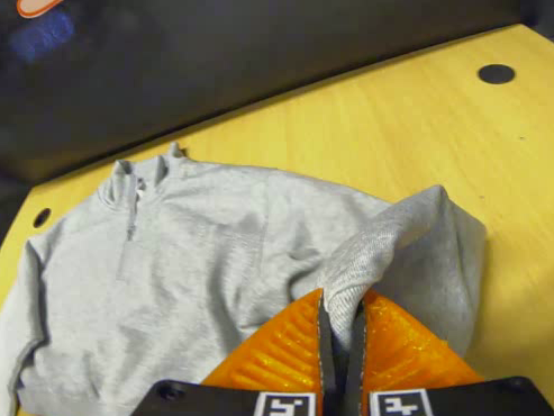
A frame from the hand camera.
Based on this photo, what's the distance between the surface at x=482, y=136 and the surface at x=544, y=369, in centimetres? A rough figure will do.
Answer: Around 32 cm.
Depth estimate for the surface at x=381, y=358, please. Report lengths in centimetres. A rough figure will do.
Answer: Around 10 cm.
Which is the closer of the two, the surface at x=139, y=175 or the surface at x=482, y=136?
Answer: The surface at x=482, y=136.
